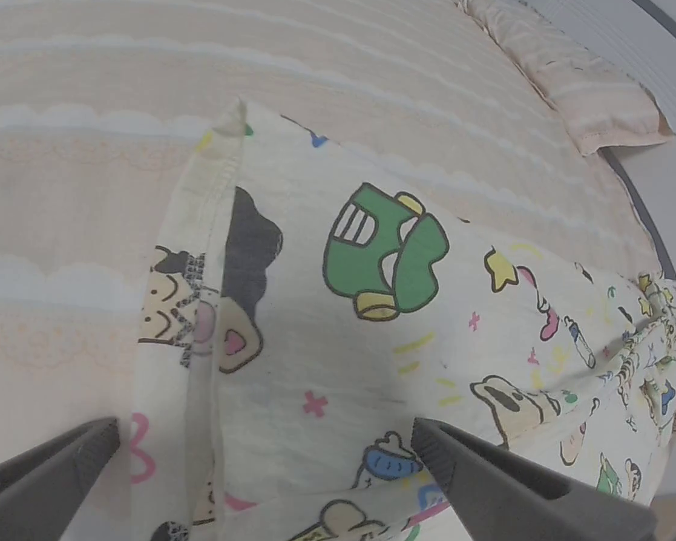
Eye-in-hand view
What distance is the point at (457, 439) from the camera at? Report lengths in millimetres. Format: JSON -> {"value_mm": 81}
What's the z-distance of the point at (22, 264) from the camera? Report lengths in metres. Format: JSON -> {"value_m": 0.07}
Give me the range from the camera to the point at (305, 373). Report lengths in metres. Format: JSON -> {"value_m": 0.09}
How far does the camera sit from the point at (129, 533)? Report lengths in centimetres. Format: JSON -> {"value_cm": 6}
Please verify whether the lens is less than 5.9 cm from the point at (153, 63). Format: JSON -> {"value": false}
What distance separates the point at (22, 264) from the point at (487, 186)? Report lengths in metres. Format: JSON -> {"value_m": 0.27}
